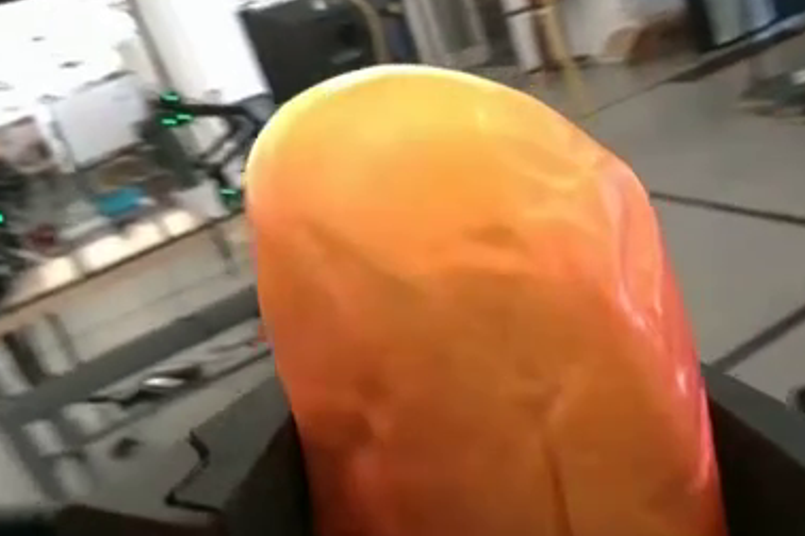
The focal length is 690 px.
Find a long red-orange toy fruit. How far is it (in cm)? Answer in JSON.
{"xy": [480, 356], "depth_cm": 7.5}
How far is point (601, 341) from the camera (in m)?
0.075
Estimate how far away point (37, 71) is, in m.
3.283
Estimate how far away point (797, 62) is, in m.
4.518
